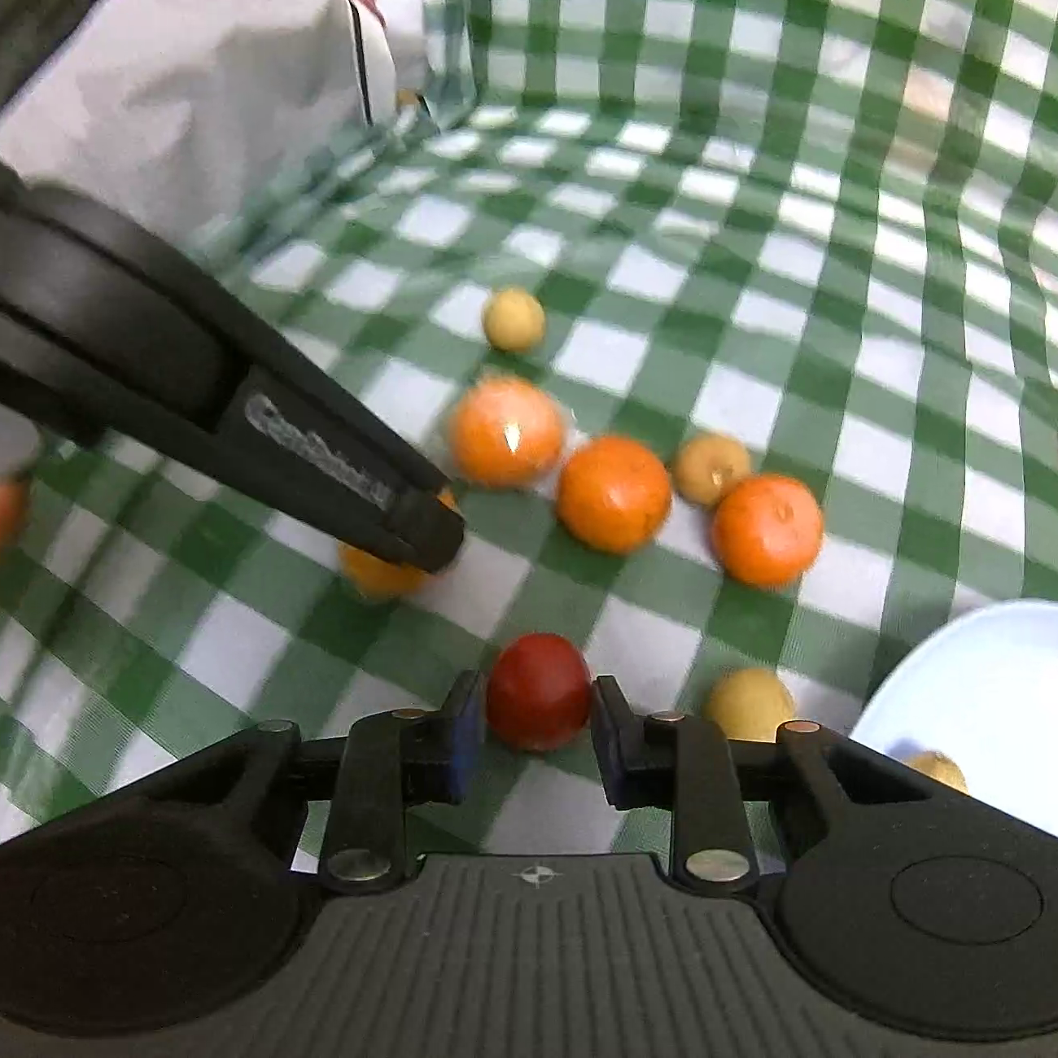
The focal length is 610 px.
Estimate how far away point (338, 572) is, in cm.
20.1
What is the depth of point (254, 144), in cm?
26.7
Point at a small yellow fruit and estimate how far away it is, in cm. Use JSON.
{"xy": [514, 317], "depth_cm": 23.7}
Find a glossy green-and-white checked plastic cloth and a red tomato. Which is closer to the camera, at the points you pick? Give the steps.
Glossy green-and-white checked plastic cloth: at (890, 247), depth ≈ 28.3 cm
Red tomato: at (537, 696), depth ≈ 13.7 cm
Compare the depths: 13.7 < 28.3
Closer: red tomato
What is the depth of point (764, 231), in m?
0.289
